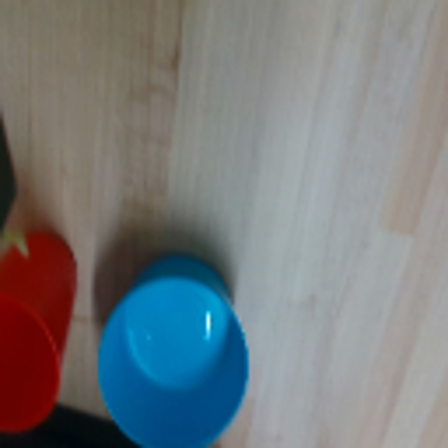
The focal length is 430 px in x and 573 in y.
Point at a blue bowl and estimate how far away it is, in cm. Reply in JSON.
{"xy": [173, 362], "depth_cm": 38.6}
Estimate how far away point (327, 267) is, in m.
0.357
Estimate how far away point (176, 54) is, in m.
0.310
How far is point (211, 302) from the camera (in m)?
0.372
